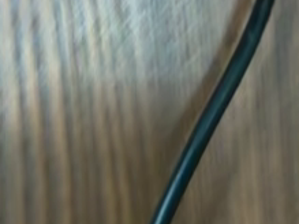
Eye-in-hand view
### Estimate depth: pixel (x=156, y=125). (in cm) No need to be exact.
10 centimeters

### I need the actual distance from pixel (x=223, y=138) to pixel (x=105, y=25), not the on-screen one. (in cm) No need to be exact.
4 centimeters

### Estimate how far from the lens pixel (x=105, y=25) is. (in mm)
101 millimeters

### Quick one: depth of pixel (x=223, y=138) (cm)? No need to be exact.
10 centimeters

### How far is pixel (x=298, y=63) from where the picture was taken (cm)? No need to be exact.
11 centimeters

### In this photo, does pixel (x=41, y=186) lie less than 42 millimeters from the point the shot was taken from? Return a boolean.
False

